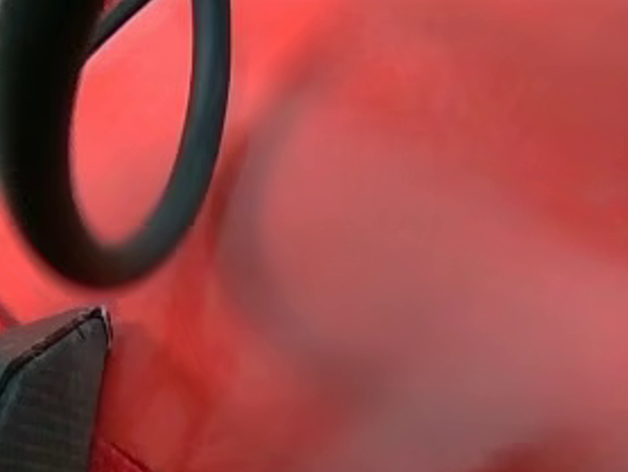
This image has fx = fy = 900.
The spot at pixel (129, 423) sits 0.100 m from the camera.
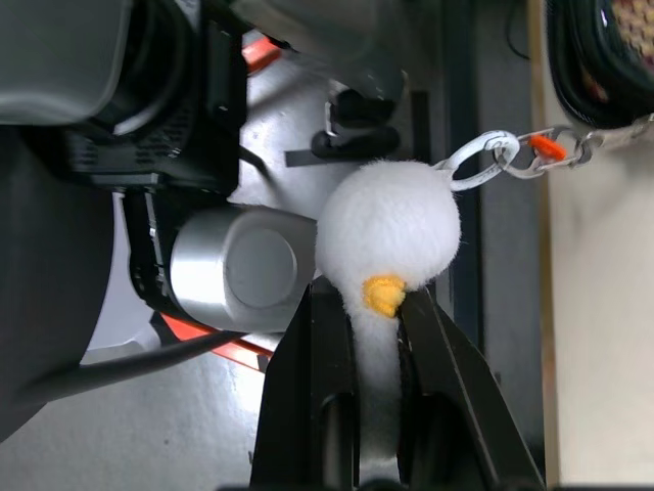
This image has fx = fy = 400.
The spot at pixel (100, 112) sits 0.182 m from the camera.
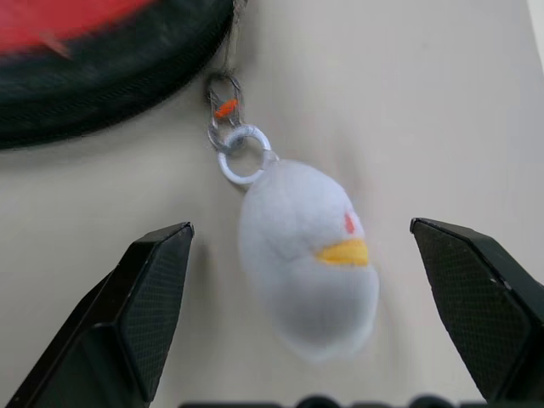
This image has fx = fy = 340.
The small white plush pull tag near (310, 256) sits 0.094 m from the camera.
